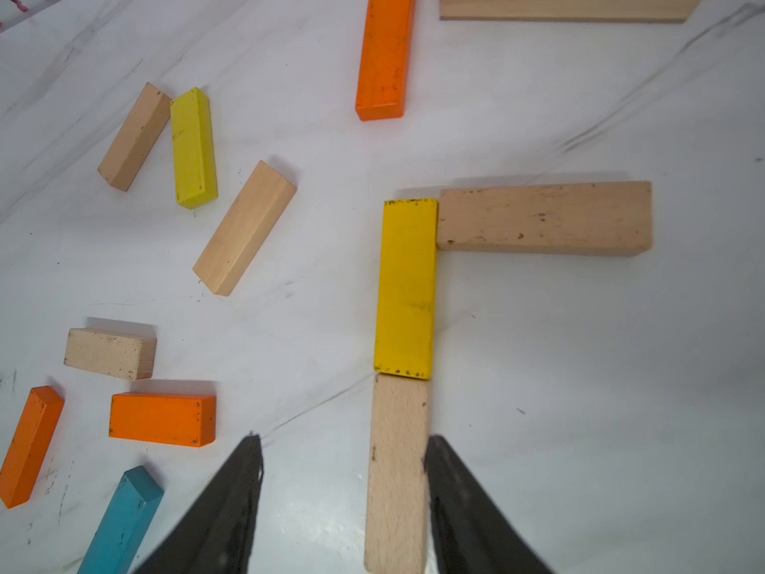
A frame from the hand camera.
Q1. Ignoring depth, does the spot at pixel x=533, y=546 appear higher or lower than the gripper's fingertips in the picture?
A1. Lower.

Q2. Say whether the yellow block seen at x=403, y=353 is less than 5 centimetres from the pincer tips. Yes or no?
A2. No.

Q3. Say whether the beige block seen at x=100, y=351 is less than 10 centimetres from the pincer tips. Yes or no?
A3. No.

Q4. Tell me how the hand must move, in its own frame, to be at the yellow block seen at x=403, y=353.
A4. Right: 3.2 centimetres / down: 2.0 centimetres / forward: 7.0 centimetres.

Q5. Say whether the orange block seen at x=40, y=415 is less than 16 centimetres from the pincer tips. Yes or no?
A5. No.

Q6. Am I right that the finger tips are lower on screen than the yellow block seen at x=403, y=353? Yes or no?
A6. Yes.

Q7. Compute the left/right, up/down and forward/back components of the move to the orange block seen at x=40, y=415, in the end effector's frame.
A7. Left: 25.3 centimetres / down: 13.1 centimetres / forward: 12.7 centimetres.

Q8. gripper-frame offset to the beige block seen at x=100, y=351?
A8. Left: 19.0 centimetres / down: 7.6 centimetres / forward: 13.7 centimetres.

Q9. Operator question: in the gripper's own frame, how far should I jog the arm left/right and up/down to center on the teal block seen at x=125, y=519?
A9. Left: 14.6 centimetres / down: 14.7 centimetres.

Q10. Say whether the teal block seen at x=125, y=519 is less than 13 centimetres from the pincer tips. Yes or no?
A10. No.

